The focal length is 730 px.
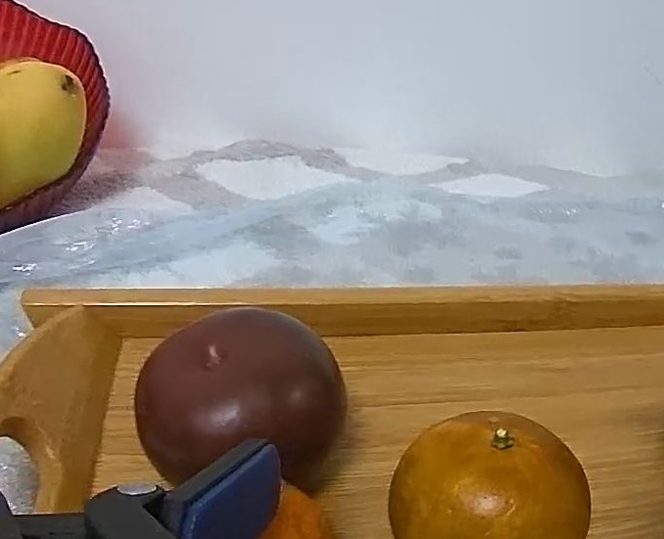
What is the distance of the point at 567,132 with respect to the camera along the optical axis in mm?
627

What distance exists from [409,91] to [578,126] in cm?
15.9

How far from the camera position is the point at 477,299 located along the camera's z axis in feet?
0.99

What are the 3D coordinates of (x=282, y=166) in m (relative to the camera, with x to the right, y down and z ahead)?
(-0.038, -0.076, 0.546)

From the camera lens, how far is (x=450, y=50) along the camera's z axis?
587 mm

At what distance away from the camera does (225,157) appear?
0.56m

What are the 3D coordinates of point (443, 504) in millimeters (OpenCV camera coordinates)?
(26, 59, 175)

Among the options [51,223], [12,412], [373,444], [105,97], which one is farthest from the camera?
[105,97]

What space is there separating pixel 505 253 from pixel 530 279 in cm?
3.1

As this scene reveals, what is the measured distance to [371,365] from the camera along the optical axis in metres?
0.29

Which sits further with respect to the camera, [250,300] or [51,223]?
[51,223]

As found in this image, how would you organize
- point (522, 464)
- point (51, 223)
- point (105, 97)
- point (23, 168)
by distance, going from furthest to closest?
1. point (105, 97)
2. point (23, 168)
3. point (51, 223)
4. point (522, 464)

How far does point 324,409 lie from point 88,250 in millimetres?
199

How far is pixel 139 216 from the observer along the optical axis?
15.76 inches

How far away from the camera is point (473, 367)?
28.5 cm

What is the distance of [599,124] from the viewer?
0.63 metres

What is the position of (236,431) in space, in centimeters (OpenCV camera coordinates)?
(-2.8, 4.5, 20.0)

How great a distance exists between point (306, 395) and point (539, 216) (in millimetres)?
298

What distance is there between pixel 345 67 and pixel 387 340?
349mm

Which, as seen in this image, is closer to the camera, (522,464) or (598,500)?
(522,464)

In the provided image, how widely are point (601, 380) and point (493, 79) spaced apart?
1.264ft

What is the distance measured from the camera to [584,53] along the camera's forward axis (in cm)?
59.2

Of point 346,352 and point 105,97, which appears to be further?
point 105,97
